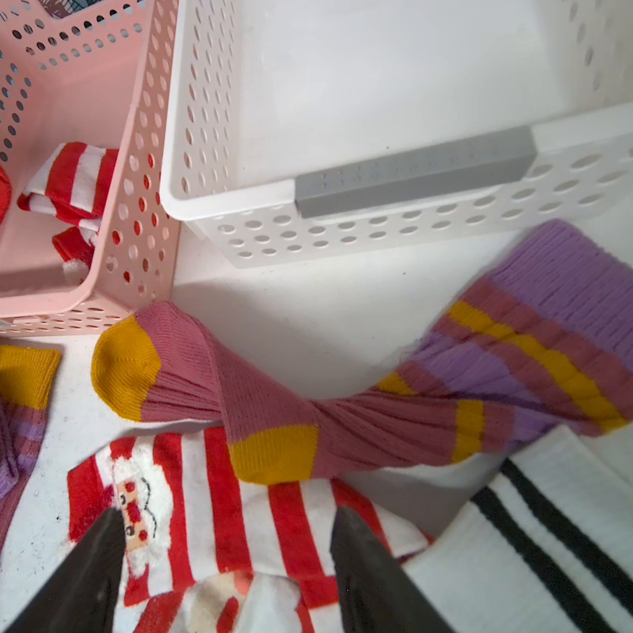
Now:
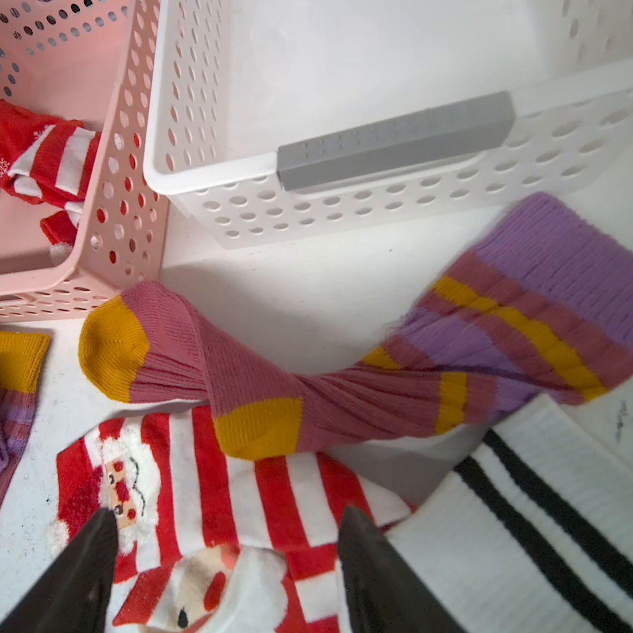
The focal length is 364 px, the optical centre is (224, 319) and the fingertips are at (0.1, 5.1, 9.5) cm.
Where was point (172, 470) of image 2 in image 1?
[184, 492]
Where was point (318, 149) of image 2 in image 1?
[337, 180]
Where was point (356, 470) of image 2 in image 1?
[372, 498]
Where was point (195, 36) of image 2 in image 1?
[209, 58]
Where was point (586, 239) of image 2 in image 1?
[603, 268]
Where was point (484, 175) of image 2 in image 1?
[501, 203]
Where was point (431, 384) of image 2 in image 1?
[448, 412]
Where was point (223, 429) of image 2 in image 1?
[238, 455]
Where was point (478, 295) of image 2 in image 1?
[494, 322]
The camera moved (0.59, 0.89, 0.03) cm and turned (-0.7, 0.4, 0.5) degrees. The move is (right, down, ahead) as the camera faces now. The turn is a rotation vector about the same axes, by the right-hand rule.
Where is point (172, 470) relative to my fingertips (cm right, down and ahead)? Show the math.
Match in image 1: (184, 492)
Lens distortion: small
Corrected for the turn = (184, 492) rotated by (0.7, -0.4, -0.5) degrees = (183, 487)
Disparity in y = 487 - 470 = 17 px
Pixels from centre = 487 - 319 = 168 px
Depth = (focal length * move down - pixels from centre * move ahead) / disparity = (364 * 0.89 - 168 * 0.03) / 17 = (323.96 - 5.04) / 17 = 318.92 / 17 = 18.8 cm
Right of the camera: about -2.7 cm
Down from the camera: about 7.3 cm
Offset = (right, down, depth) - fingertips = (-2.7, 7.3, 18.8) - (0.1, 5.1, 9.5) = (-2.8, 2.2, 9.3) cm
Between the fingers? no
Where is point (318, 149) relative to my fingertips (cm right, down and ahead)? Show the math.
Match in image 1: (337, 180)
Lens distortion: small, but non-square pixels can throw off triangulation
Depth: about 14.2 cm
Right of the camera: about 3.7 cm
Down from the camera: about -6.2 cm
Offset = (right, down, depth) - fingertips = (3.7, -6.2, 14.2) - (0.1, 5.1, 9.5) = (3.6, -11.3, 4.7) cm
Between the fingers? no
